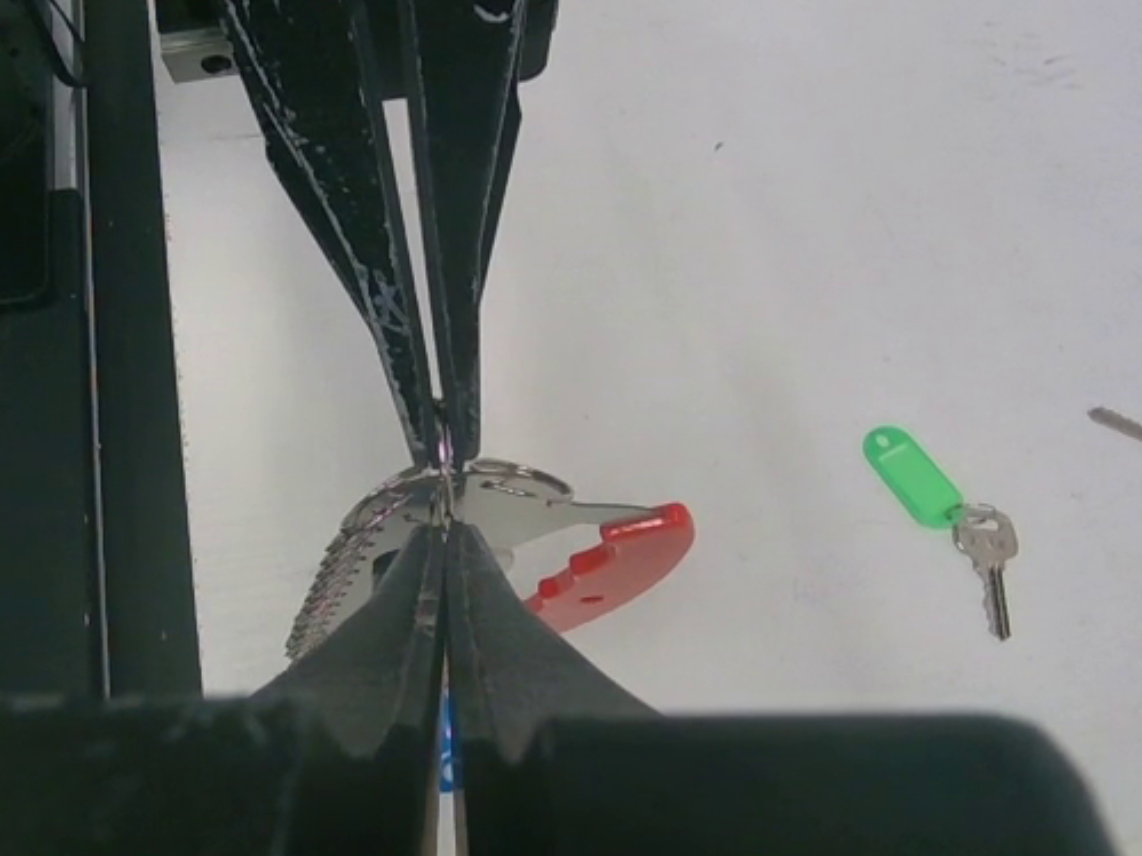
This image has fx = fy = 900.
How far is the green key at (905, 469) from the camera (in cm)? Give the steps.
True span ≈ 4.7 cm
Edge pixels: (873, 432), (953, 523)
Span in pixels = √((953 - 873)² + (523 - 432)²) = 121 px
Depth = focal length × true span / span in pixels = 900 × 4.7 / 121 = 35.0 cm
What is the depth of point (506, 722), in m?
0.07
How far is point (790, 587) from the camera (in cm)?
34.5
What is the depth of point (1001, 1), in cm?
49.8
